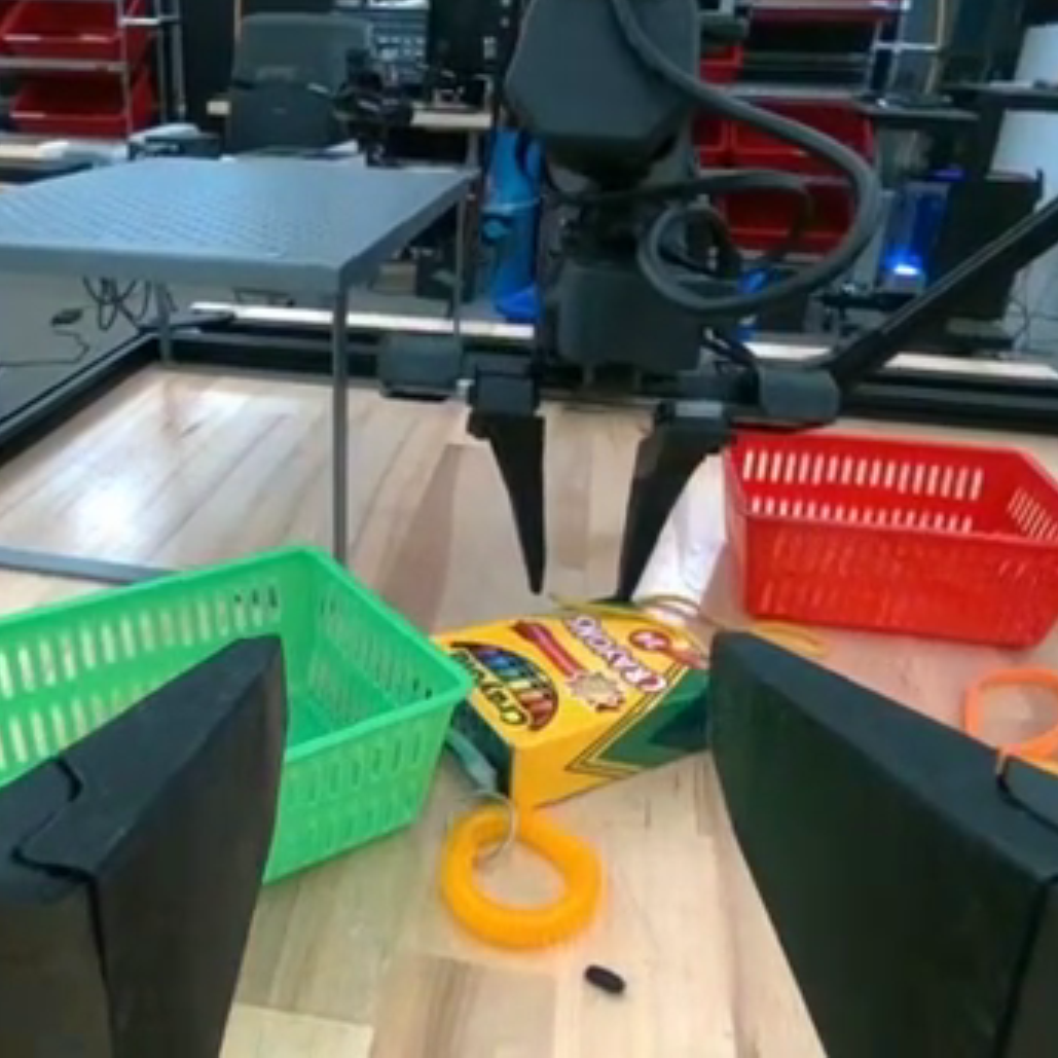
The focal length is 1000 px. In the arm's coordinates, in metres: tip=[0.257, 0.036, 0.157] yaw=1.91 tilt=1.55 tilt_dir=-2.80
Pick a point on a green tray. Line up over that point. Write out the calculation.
Green tray: pixel (16, 683)
Where the gripper would land: below the picture
Offset right in the picture ≈ -0.143 m
Offset up in the picture ≈ 0.193 m
Picture right, in the arm's axes = (cos(yaw), sin(yaw)) = (cos(1.91), sin(1.91)) = (-0.333, 0.943)
Picture up, in the arm's axes = (-sin(yaw), cos(yaw)) = (-0.943, -0.333)
Move = offset right × picture right + offset up × picture up = -0.143 × (-0.333, 0.943) + 0.193 × (-0.943, -0.333) = (-0.134, -0.199) m
New position = tip + move = (0.257, 0.036) + (-0.134, -0.199) = (0.123, -0.163) m
Length of the move = √((-0.134)² + (-0.199)²) = 0.240 m
Lined up to begin with (within 0.02 m)? 0.240 ≥ 0.02, so no
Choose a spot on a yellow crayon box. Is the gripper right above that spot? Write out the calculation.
Yellow crayon box: pixel (584, 704)
Where the gripper would land: below the picture
Offset right in the picture ≈ 0.048 m
Offset up in the picture ≈ 0.203 m
Picture right, in the arm's axes = (cos(yaw), sin(yaw)) = (cos(1.91), sin(1.91)) = (-0.333, 0.943)
Picture up, in the arm's axes = (-sin(yaw), cos(yaw)) = (-0.943, -0.333)
Move = offset right × picture right + offset up × picture up = 0.048 × (-0.333, 0.943) + 0.203 × (-0.943, -0.333) = (-0.207, -0.022) m
New position = tip + move = (0.257, 0.036) + (-0.207, -0.022) = (0.050, 0.014) m
Length of the move = √((-0.207)² + (-0.022)²) = 0.208 m
Lined up (within 0.02 m)? 0.208 ≥ 0.02, so no
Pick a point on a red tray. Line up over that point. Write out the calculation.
Red tray: pixel (908, 535)
Where the gripper would land: below the picture
Offset right in the picture ≈ 0.190 m
Offset up in the picture ≈ 0.279 m
Picture right, in the arm's axes = (cos(yaw), sin(yaw)) = (cos(1.91), sin(1.91)) = (-0.333, 0.943)
Picture up, in the arm's axes = (-sin(yaw), cos(yaw)) = (-0.943, -0.333)
Move = offset right × picture right + offset up × picture up = 0.190 × (-0.333, 0.943) + 0.279 × (-0.943, -0.333) = (-0.326, 0.086) m
New position = tip + move = (0.257, 0.036) + (-0.326, 0.086) = (-0.069, 0.122) m
Length of the move = √((-0.326)² + 0.086²) = 0.337 m
Lined up to begin with (within 0.02 m)? 0.337 ≥ 0.02, so no
